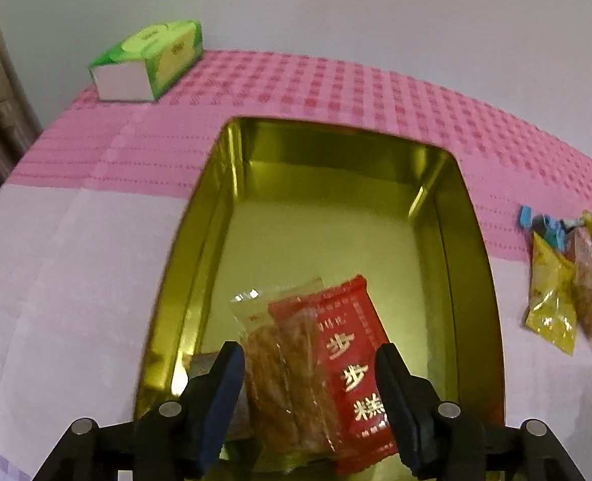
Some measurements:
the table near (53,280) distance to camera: 18.7 cm
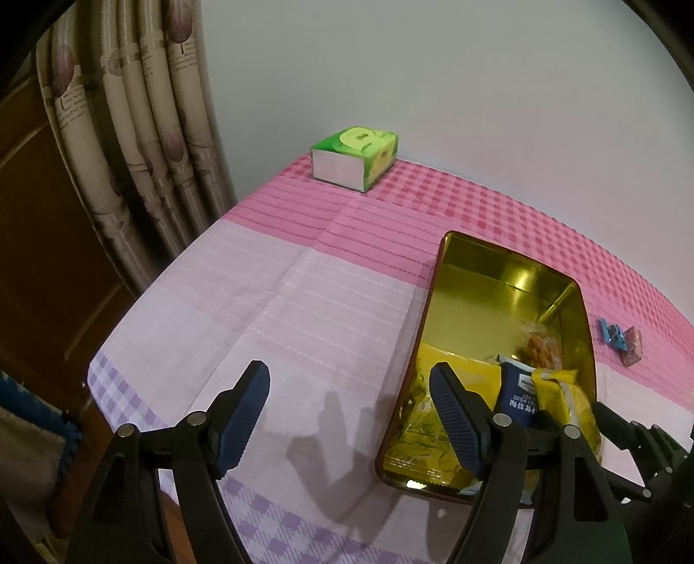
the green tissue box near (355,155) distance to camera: 34.0 cm
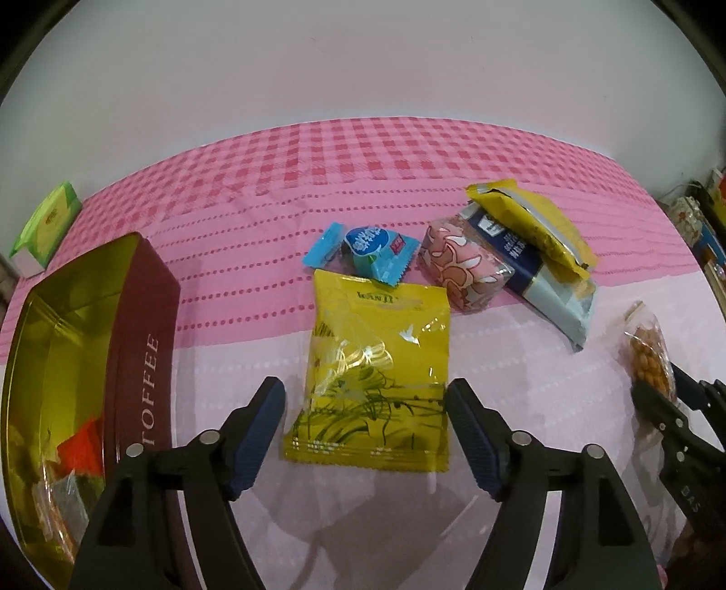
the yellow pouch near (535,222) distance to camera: 14.1 cm
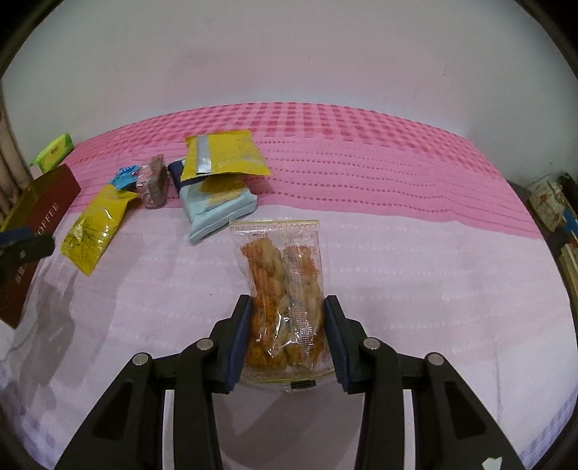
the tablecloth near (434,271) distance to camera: 14.3 cm
